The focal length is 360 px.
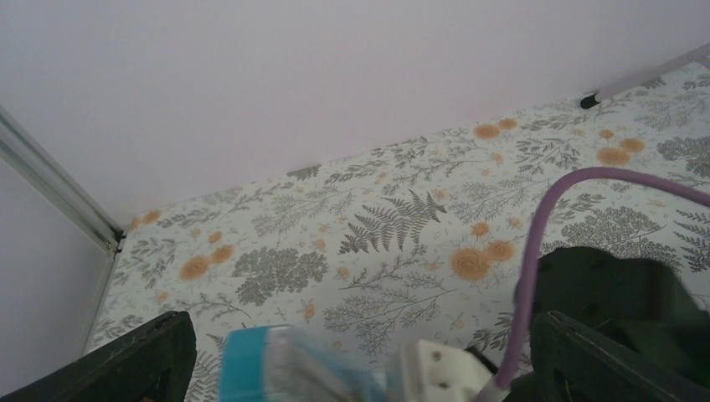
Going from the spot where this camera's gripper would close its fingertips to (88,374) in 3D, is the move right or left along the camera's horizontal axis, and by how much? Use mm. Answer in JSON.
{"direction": "left", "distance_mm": 48}

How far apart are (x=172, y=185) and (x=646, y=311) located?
603 millimetres

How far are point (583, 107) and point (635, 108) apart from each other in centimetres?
7.3

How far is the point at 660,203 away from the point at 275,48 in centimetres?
52.2

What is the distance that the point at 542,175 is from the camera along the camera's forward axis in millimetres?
510

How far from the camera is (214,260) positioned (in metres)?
0.502

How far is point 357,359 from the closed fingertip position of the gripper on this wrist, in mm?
307

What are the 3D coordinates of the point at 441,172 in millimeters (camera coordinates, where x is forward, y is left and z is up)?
(548, -129, 42)

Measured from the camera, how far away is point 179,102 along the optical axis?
493mm

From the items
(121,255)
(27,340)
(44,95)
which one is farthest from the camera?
(121,255)

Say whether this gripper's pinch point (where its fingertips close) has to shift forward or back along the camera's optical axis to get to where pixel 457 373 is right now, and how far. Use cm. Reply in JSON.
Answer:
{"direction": "forward", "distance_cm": 12.8}

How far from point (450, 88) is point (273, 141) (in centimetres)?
29.0

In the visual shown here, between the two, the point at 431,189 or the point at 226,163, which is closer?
the point at 431,189

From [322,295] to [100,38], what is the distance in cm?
40.1

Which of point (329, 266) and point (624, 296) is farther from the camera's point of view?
point (329, 266)

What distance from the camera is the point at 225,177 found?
592 millimetres

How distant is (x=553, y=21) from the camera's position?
52.5 cm

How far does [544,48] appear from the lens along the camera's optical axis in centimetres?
55.2

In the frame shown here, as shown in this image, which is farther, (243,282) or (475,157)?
(475,157)

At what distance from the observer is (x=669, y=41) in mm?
592

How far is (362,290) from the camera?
0.429 meters

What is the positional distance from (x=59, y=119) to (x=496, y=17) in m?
0.608

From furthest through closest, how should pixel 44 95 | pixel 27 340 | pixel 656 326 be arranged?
pixel 44 95 > pixel 27 340 > pixel 656 326

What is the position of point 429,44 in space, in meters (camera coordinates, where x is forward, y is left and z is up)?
(0.511, -0.104, 0.220)

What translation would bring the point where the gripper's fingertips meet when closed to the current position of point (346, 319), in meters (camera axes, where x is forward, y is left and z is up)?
(0.311, 0.013, -0.100)

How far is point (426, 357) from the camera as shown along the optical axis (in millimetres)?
220

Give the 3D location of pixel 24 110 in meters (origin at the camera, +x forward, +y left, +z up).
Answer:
(0.457, 0.423, 0.113)
